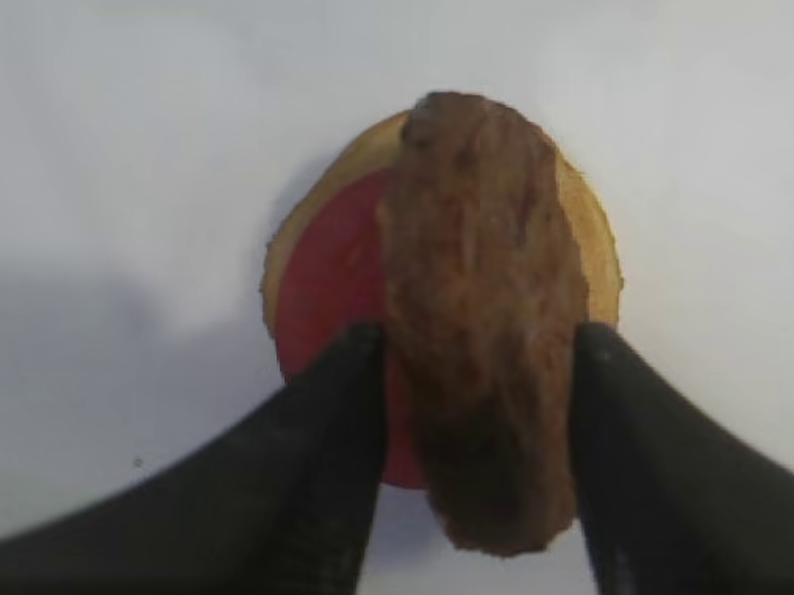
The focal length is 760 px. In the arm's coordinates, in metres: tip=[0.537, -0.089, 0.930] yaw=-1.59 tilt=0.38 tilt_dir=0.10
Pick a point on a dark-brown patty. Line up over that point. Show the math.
Dark-brown patty: at (483, 327)
Spot straight below the gripper: (481, 379)
Gap right in the picture ~ 0.001 m
Gap up in the picture ~ 0.010 m
Picture right, in the arm's axes = (cos(yaw), sin(yaw)) = (cos(-1.59), sin(-1.59)) = (-0.019, -1.000)
Picture up, in the arm's axes = (-sin(yaw), cos(yaw)) = (1.000, -0.019)
Move = gap right * picture right + gap up * picture up = 0.001 * (-0.019, -1.000) + 0.010 * (1.000, -0.019) = (0.010, -0.001) m
Goal = tip + move = (0.537, -0.089) + (0.010, -0.001) = (0.547, -0.090) m
Distance to move = sqrt(0.010**2 + (-0.001)**2) = 0.010 m
Lined up before the move (within 0.02 m)? 0.010 < 0.02, so yes
